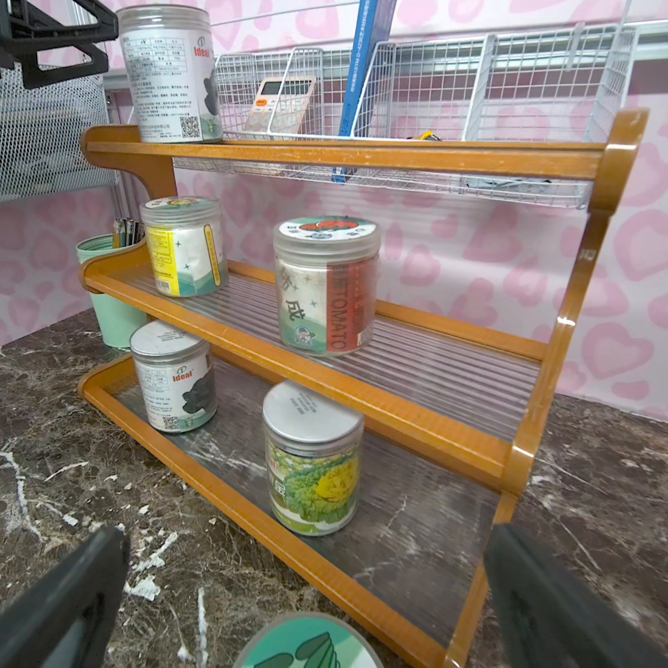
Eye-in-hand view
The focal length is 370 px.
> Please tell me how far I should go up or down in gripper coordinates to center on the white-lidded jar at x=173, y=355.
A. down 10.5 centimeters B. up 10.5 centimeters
A
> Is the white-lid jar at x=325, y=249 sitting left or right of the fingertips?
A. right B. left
A
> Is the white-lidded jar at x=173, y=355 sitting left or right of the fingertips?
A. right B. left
B
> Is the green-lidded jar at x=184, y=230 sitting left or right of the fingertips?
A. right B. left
B
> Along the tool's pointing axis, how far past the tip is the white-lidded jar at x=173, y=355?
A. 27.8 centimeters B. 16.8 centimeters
A
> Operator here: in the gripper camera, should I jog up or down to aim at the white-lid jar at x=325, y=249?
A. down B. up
B
